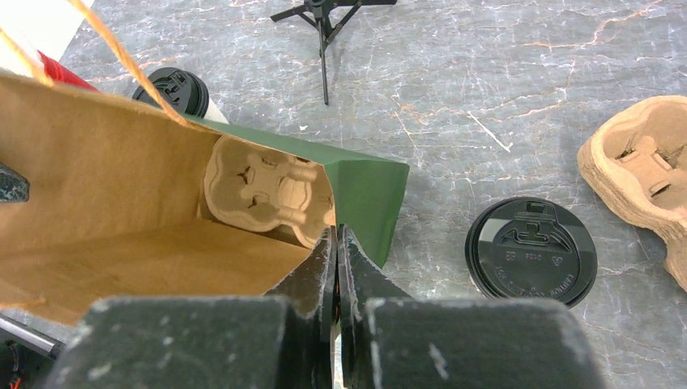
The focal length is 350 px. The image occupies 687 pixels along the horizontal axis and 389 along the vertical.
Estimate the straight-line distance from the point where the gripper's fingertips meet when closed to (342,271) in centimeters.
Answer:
5.3

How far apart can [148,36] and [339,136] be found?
40.3 cm

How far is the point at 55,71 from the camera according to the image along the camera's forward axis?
0.39m

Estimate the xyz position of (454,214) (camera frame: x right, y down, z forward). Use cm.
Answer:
(12.6, 2.1, 39.0)

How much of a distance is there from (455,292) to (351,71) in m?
0.31

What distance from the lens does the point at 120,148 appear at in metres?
0.26

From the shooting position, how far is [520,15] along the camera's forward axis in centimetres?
45.3

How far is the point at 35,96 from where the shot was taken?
20.3 centimetres

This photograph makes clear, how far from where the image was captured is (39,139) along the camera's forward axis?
210 mm

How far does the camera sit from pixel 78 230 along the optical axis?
24.5 centimetres

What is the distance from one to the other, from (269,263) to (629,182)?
12.49 inches

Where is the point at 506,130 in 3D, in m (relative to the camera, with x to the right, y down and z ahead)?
(0.193, -0.077, 0.408)

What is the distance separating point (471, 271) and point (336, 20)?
0.41 meters

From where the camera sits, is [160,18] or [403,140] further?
[160,18]

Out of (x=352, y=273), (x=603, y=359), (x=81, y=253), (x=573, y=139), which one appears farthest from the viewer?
(x=573, y=139)

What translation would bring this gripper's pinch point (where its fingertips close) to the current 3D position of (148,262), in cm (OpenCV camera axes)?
(-13.8, 3.1, 10.2)

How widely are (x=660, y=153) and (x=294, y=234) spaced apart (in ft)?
1.21

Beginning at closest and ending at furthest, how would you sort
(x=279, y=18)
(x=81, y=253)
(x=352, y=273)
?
(x=352, y=273) < (x=81, y=253) < (x=279, y=18)

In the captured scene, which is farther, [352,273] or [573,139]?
[573,139]

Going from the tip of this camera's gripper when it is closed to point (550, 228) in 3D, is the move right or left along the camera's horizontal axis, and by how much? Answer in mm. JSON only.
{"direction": "right", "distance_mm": 155}

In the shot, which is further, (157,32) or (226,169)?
(157,32)

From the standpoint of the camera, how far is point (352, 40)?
1.630 feet

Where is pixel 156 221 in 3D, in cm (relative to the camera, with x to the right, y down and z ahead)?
(-16.8, 2.4, 31.6)

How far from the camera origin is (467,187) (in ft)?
1.30

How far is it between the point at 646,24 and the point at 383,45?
1.024ft

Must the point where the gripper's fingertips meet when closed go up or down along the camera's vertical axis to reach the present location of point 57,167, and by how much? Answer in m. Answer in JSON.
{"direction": "up", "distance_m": 0.035}

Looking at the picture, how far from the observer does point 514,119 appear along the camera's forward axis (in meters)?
0.41
